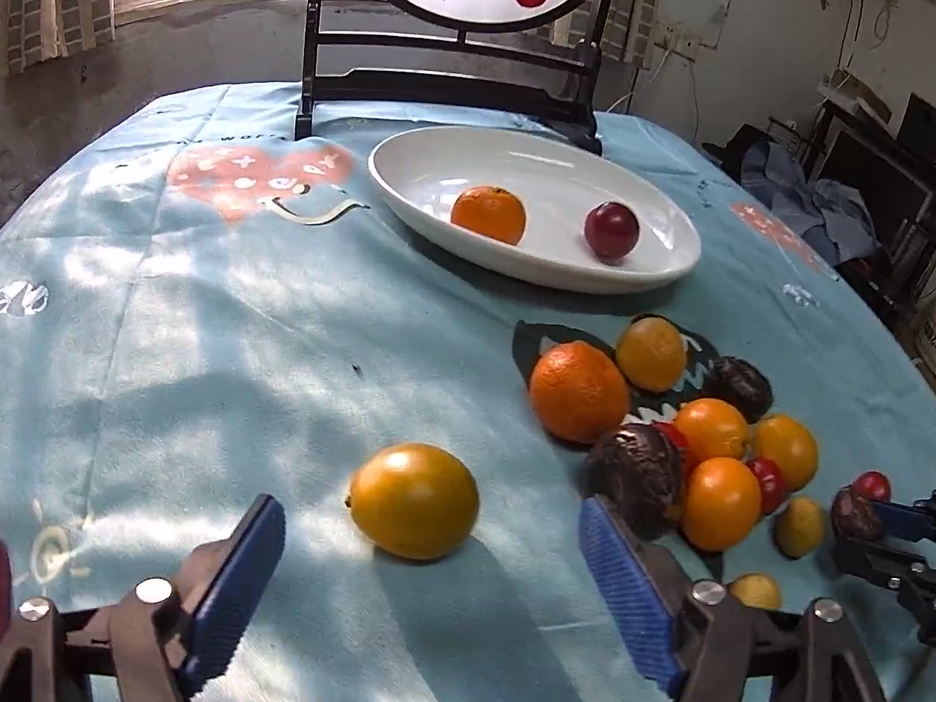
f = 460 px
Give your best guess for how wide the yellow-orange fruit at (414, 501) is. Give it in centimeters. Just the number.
4.1
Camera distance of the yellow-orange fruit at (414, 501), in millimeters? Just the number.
134
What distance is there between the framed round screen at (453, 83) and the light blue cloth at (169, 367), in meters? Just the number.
0.469
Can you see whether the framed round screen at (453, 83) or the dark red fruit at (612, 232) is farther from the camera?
framed round screen
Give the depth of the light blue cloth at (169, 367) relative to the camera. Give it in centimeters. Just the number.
18.6
